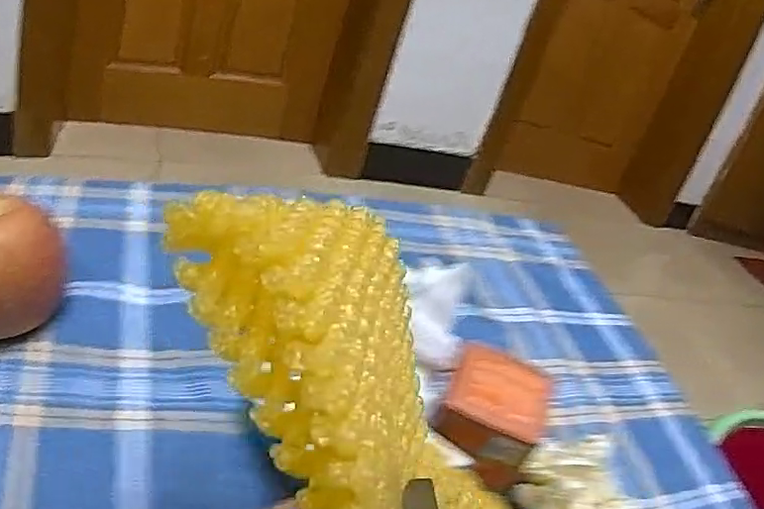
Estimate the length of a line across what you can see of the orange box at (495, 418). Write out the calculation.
Physical span: about 4.4 cm
Endpoints: (443, 396), (540, 438)
Apparent span = sqrt((540 - 443)^2 + (438 - 396)^2) = 106 px
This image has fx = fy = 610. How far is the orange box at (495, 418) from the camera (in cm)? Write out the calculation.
Distance = focal length * physical span / apparent span = 610 * 4.4 / 106 = 25.3 cm
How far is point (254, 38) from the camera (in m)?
1.564
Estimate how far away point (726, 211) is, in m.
2.335
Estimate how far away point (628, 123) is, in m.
2.143
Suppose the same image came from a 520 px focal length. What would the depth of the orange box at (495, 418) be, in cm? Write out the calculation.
Distance = focal length * physical span / apparent span = 520 * 4.4 / 106 = 21.6 cm
